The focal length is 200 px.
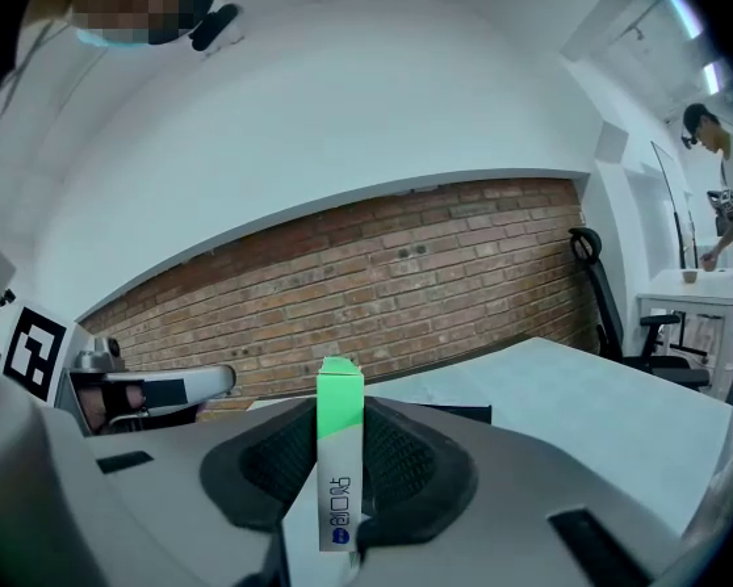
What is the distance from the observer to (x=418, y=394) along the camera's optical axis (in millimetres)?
558

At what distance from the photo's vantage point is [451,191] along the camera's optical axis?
73.4 centimetres

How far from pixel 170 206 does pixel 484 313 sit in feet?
4.43

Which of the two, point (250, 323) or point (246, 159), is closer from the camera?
point (246, 159)

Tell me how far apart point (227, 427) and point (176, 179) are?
1.02 m

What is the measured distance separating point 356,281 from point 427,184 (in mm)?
441

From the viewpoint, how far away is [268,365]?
0.72m

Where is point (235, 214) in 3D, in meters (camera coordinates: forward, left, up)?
(0.569, 0.438, 0.275)

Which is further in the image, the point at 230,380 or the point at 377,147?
the point at 377,147

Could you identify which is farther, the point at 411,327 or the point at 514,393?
the point at 411,327

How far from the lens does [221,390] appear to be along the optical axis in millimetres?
127

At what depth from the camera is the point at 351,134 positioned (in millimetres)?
579

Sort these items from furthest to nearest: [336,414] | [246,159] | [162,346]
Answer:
1. [162,346]
2. [246,159]
3. [336,414]

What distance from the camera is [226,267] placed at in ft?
2.31

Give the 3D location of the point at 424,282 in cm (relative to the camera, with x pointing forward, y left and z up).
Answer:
(73.9, -22.0, 4.0)

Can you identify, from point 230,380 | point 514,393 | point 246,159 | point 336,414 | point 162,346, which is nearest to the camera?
point 336,414

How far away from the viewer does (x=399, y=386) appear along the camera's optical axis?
627 millimetres

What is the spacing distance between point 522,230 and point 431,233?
0.44m

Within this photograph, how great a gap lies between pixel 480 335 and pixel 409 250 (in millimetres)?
448

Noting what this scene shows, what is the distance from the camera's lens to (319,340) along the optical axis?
0.73 m

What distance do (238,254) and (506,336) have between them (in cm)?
117.0

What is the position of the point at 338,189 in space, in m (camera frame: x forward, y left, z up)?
(0.584, 0.084, 0.328)

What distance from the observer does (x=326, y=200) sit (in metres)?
0.60
